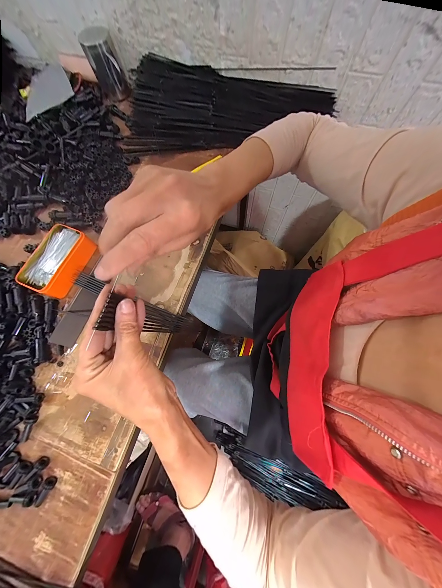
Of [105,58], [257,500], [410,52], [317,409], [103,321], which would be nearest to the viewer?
[103,321]

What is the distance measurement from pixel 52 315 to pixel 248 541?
462 millimetres

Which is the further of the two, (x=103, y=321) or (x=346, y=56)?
(x=346, y=56)

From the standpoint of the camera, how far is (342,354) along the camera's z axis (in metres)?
0.22

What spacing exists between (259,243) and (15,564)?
1.09 meters

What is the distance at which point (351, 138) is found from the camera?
9.74 inches

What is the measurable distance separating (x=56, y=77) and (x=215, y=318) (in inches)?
31.29

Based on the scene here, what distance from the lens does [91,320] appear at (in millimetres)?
181

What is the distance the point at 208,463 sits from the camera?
0.22m

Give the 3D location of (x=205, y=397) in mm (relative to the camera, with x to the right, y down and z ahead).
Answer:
(-33, 222, 424)

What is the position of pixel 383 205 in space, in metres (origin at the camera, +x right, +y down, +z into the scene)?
(0.184, -0.100, 0.226)

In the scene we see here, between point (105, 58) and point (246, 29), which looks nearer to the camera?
point (246, 29)

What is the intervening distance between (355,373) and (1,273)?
25.87 inches

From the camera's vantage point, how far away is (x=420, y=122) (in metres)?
0.49

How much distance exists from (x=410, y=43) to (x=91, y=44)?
2.294 feet

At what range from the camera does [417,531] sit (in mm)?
133

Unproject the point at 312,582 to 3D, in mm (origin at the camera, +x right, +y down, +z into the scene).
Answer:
(85, 269, 185)

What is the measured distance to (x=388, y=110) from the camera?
19.31 inches

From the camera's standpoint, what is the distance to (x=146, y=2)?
1.417 ft

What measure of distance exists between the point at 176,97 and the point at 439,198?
23.96 inches

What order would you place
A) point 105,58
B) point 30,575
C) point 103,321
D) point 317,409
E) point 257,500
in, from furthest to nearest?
point 105,58 → point 30,575 → point 257,500 → point 317,409 → point 103,321

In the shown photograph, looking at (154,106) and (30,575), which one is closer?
(30,575)

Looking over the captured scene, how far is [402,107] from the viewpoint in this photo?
483 millimetres
